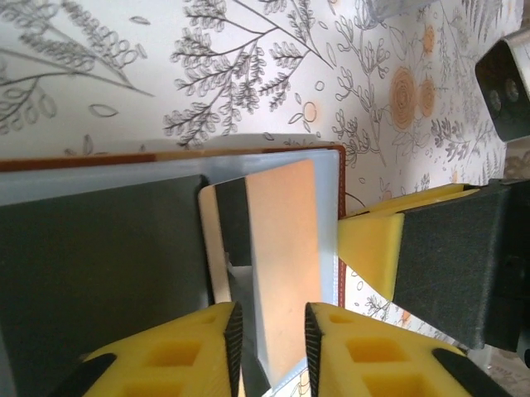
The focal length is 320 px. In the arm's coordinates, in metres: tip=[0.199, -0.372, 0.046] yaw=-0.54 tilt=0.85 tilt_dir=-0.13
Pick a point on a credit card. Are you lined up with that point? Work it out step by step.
Credit card: at (286, 248)
Where the gripper would land if it went straight down: (227, 295)
Gap right in the picture ~ 0.029 m
Gap up in the picture ~ 0.009 m
Picture right, in the arm's axes = (cos(yaw), sin(yaw)) = (cos(-0.54), sin(-0.54)) = (0.858, -0.514)
Picture up, in the arm's axes = (-sin(yaw), cos(yaw)) = (0.514, 0.858)
Move = gap right * picture right + gap up * picture up = 0.029 * (0.858, -0.514) + 0.009 * (0.514, 0.858) = (0.030, -0.007) m
Target = tip + move = (0.199, -0.372) + (0.030, -0.007) = (0.229, -0.379) m
Distance to move = sqrt(0.030**2 + (-0.007)**2) = 0.031 m
Lined up (within 0.02 m)? 0.031 >= 0.02, so no
